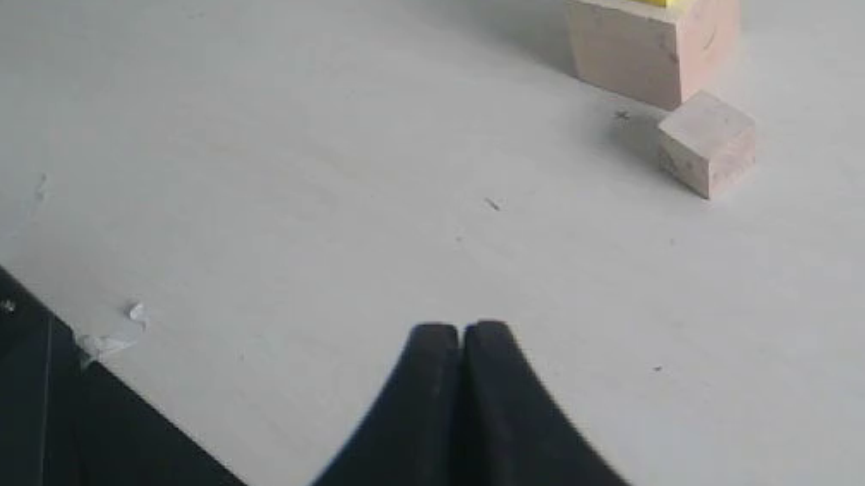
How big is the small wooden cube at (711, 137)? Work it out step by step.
Physical size ≈ 5.2 cm
Opposite edges: (675, 174), (738, 111)
Size in pixels = √((738 − 675)² + (174 − 111)²) = 89 px
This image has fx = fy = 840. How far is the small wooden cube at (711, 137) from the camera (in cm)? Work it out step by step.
Depth = focal length × physical size ÷ size in pixels = 840 × 5.2 ÷ 89 = 49.1 cm
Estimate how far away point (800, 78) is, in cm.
54.3
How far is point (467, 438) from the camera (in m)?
0.101
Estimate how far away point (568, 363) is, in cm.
46.3
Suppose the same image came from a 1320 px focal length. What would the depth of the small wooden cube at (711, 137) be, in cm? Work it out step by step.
Depth = focal length × physical size ÷ size in pixels = 1320 × 5.2 ÷ 89 = 77.1 cm
